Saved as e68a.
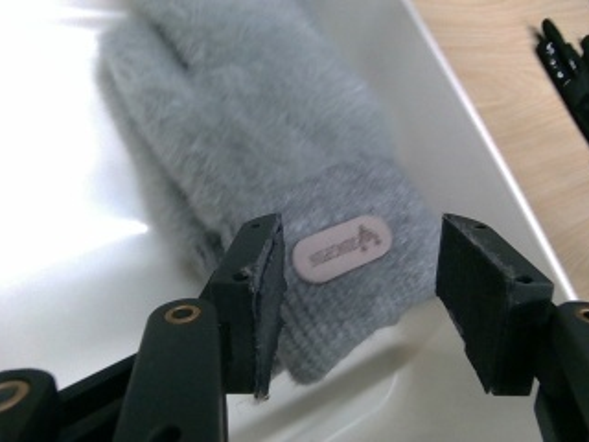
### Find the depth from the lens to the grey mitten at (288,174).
That's 14.4 cm.

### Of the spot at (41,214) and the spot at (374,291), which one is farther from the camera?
The spot at (41,214) is further away.

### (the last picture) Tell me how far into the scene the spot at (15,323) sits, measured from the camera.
15.3 cm, roughly.

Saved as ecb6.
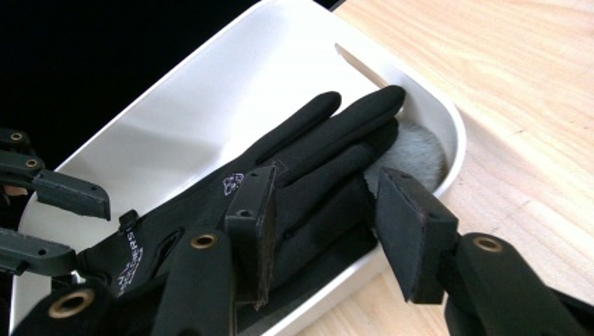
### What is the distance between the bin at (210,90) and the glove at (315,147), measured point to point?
It comes to 14.4 cm.

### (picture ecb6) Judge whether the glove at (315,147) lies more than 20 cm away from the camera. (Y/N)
N.

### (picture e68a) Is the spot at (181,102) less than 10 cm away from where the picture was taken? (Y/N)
N.

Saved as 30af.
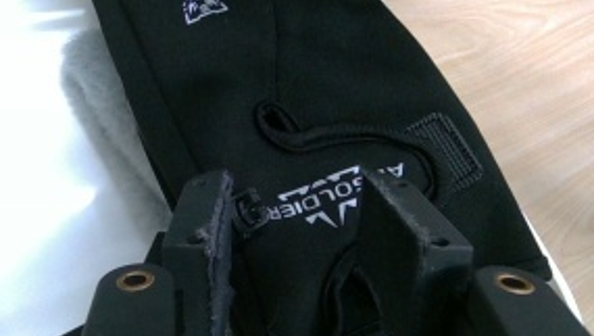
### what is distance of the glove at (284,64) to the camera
14.8 cm.

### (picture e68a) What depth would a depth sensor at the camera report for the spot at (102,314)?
It's about 16.5 cm away.

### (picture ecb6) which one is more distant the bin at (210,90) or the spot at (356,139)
The bin at (210,90), it's more distant.

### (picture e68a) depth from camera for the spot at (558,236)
It's about 29.1 cm away.

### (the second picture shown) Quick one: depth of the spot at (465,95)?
It's 23.9 cm away.

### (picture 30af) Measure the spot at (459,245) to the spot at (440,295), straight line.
Somewhere around 0.9 cm.

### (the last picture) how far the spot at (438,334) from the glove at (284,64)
Straight line: 9.7 cm.

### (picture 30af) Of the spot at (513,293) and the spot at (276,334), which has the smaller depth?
The spot at (513,293) is closer.

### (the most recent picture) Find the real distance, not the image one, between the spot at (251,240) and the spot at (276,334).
~2.7 cm

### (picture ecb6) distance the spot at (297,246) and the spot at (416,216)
Estimated: 6.7 cm.

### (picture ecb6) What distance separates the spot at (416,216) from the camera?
About 7.3 cm from the camera.

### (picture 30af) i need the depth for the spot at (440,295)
Approximately 7.6 cm.

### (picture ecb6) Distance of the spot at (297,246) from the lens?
About 12.9 cm.

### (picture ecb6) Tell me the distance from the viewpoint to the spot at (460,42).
About 26.2 cm.

